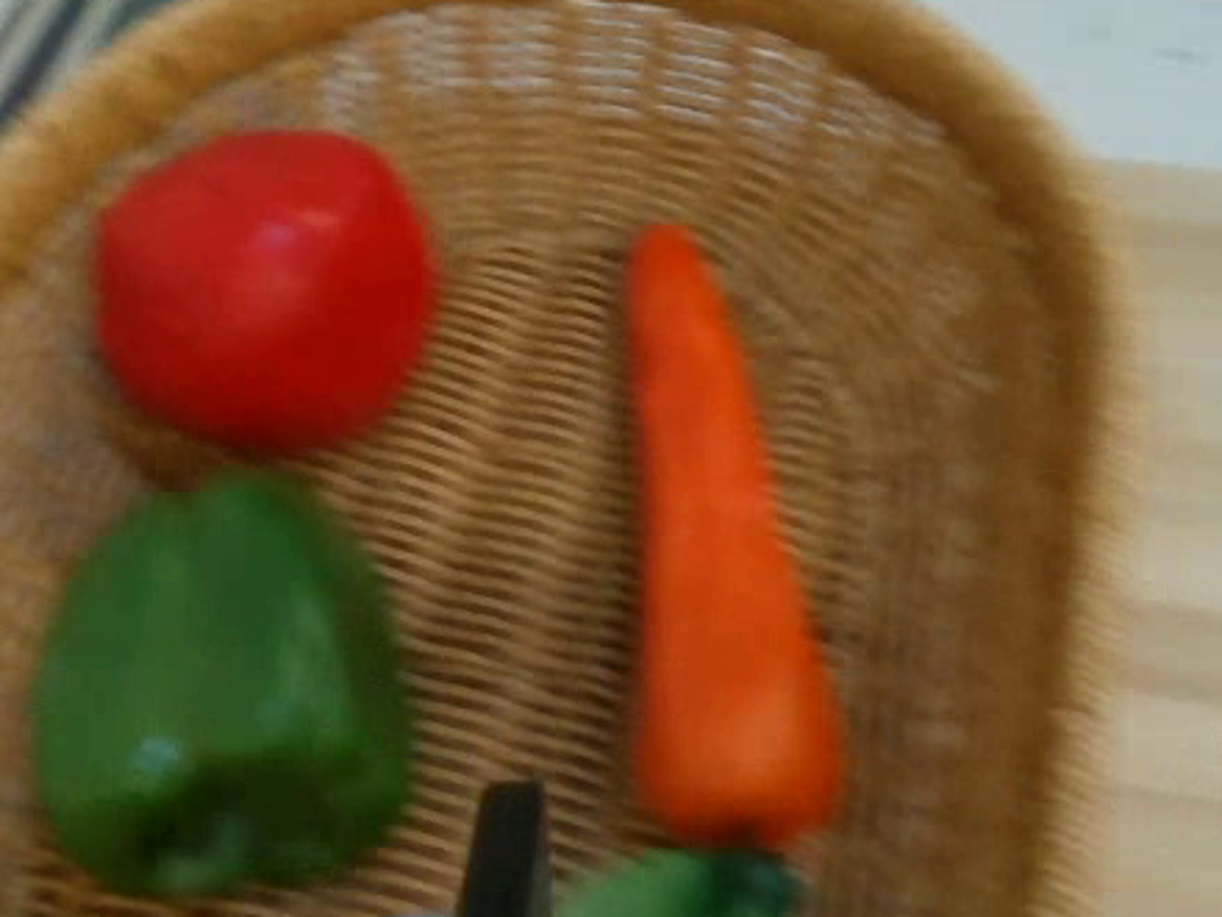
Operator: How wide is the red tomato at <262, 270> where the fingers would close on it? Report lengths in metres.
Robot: 0.075
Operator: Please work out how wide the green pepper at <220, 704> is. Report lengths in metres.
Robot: 0.071
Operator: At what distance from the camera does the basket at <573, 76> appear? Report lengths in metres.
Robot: 0.438
